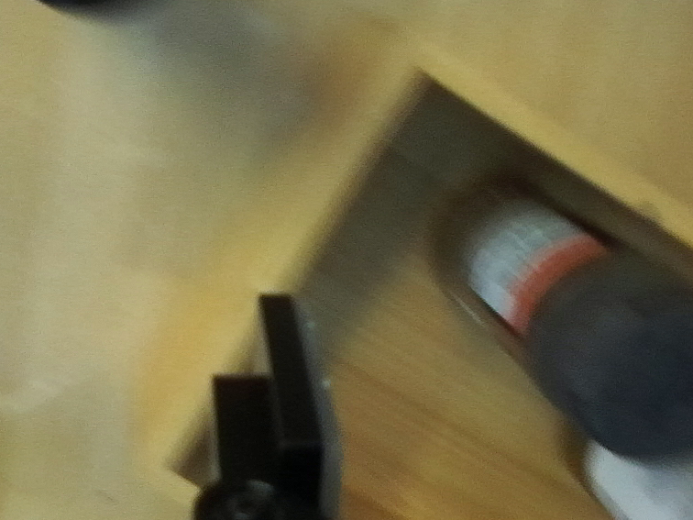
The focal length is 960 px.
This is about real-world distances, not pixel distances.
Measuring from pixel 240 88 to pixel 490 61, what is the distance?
0.081 meters

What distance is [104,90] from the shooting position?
300 mm

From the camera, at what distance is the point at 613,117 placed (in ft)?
1.123

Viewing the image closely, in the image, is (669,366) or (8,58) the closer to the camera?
(669,366)

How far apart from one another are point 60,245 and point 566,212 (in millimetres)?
159

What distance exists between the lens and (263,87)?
312 mm

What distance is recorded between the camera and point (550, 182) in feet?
1.086

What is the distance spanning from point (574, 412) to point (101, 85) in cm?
17.0

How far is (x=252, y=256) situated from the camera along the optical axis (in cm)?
32.7

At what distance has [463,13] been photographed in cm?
32.0

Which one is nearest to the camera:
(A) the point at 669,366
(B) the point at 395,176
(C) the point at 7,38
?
(A) the point at 669,366

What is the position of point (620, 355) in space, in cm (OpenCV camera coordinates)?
(6.1, 2.2, 23.1)

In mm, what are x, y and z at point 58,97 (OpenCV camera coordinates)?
(-91, -52, 297)

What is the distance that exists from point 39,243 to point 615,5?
0.201m

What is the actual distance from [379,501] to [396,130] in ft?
0.453

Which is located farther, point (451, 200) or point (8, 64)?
point (451, 200)

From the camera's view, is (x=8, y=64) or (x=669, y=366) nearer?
(x=669, y=366)

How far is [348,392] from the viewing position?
1.129 feet

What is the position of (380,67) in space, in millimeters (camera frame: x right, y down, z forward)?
(10, -61, 318)

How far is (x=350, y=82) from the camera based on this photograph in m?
0.318

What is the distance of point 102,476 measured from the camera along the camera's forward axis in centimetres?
34.2

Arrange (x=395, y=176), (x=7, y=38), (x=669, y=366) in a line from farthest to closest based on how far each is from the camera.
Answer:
1. (x=395, y=176)
2. (x=7, y=38)
3. (x=669, y=366)

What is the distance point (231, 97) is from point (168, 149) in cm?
2.6
